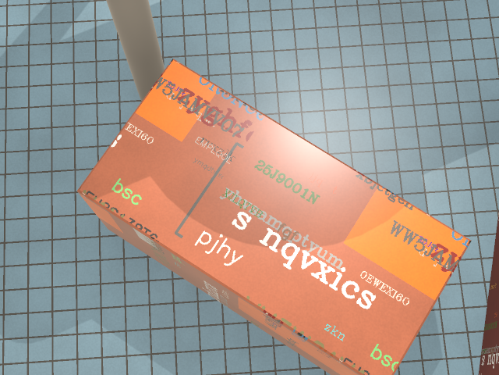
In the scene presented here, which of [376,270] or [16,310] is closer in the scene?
[376,270]

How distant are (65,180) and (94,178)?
3.12 inches

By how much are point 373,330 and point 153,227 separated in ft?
0.289

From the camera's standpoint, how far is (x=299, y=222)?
290 mm

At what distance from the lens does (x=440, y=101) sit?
1.244 ft

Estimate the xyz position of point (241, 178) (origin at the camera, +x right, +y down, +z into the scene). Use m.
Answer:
(-0.003, -0.003, 0.294)

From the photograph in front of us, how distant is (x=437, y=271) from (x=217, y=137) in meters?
0.096

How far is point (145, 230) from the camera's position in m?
0.289

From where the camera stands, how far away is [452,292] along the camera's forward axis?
0.356 meters

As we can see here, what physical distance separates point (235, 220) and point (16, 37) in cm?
16.9

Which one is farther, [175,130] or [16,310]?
[16,310]

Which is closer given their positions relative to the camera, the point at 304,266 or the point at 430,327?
the point at 304,266

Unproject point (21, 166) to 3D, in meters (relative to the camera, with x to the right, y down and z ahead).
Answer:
(-0.107, -0.010, 0.369)

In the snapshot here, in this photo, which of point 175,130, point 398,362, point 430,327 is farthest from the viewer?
point 430,327

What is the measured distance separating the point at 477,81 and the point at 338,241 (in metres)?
0.141

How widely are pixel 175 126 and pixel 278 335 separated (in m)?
0.098

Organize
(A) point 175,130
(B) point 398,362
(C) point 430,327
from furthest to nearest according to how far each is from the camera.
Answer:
(C) point 430,327
(A) point 175,130
(B) point 398,362

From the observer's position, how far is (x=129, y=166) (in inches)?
11.62

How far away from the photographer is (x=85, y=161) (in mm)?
370

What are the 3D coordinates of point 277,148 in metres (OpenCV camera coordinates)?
(0.011, -0.015, 0.297)

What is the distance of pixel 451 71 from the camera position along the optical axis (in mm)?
383

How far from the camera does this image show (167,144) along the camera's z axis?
0.297m

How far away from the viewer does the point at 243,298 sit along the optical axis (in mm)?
283
